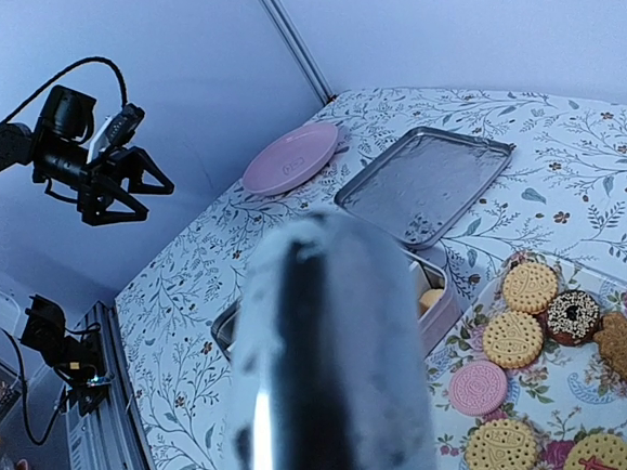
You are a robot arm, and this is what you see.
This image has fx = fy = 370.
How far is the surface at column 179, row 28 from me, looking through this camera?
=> It's 65.8 centimeters away.
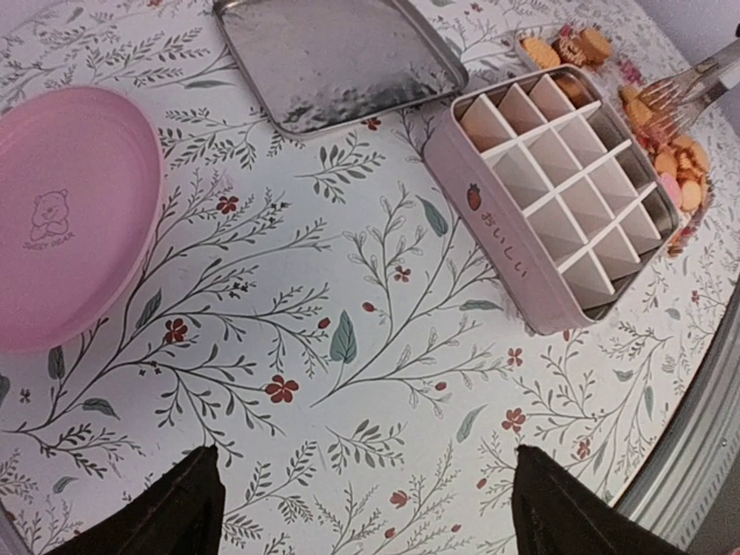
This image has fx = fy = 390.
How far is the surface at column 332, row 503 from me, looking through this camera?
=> It's 21.7 centimeters away.
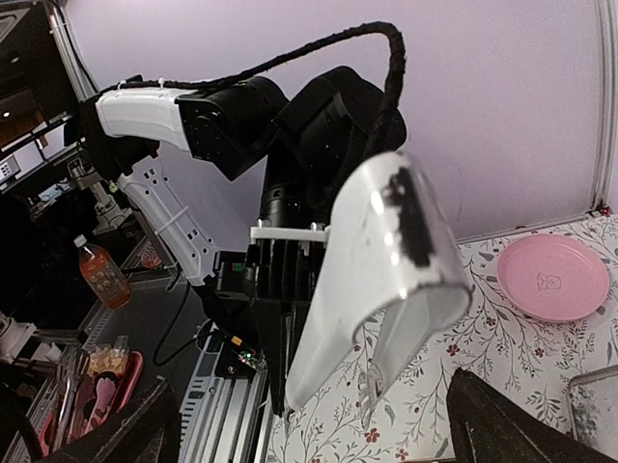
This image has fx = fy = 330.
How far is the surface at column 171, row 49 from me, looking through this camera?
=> It's 49.7 centimeters away.
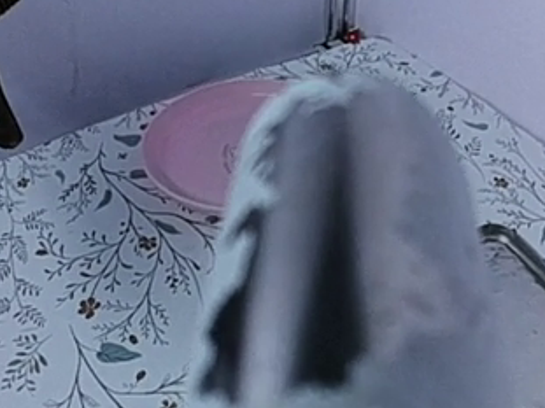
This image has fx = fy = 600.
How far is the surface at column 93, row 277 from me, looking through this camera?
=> It's 45.8 centimeters away.
